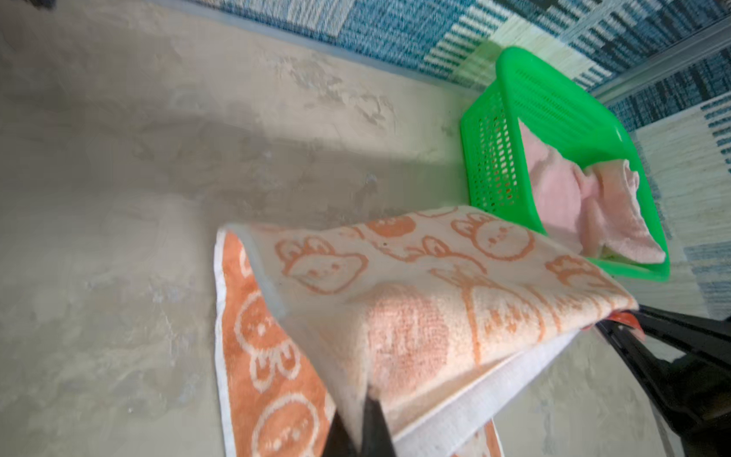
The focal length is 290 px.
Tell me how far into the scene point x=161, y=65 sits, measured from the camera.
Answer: 22.8 centimeters.
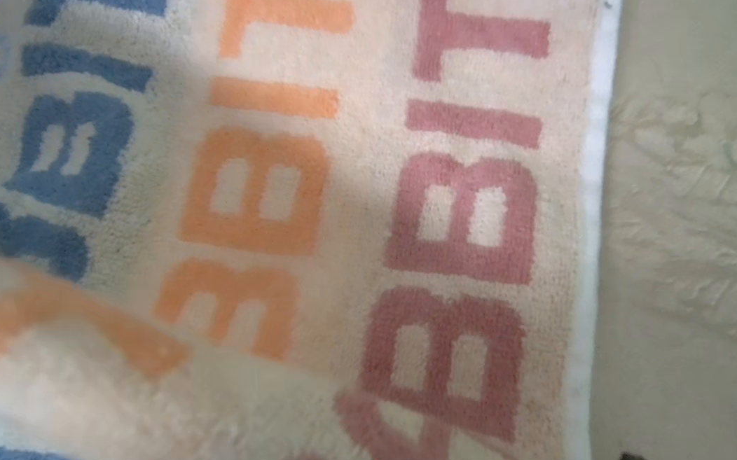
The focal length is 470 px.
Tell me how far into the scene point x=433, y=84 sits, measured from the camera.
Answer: 14.8 centimeters.
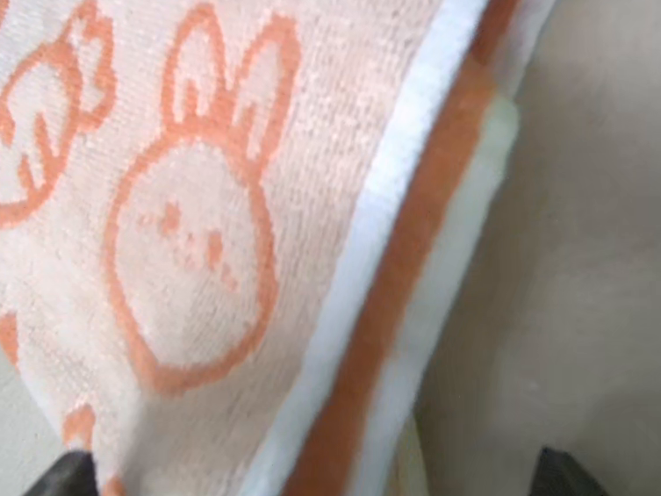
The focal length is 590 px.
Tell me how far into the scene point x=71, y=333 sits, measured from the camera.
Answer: 12.9 centimeters.
